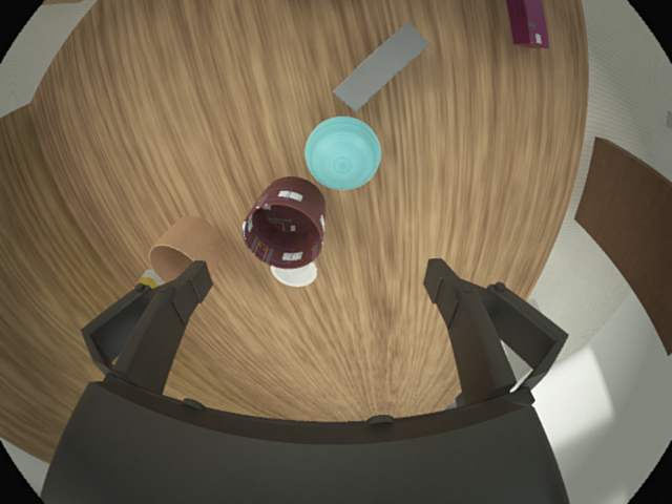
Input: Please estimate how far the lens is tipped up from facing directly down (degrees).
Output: 40
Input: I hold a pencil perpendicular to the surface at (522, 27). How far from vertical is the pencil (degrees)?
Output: 90
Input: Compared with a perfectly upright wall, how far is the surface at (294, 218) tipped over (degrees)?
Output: 90
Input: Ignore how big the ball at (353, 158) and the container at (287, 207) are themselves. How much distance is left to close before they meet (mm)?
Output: 17
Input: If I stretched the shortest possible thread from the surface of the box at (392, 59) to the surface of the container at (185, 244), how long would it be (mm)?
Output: 183
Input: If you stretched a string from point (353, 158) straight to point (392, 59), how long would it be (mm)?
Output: 72
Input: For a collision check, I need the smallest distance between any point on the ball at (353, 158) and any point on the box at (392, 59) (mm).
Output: 5
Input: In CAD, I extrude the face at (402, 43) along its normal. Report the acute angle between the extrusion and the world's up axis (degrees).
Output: 0
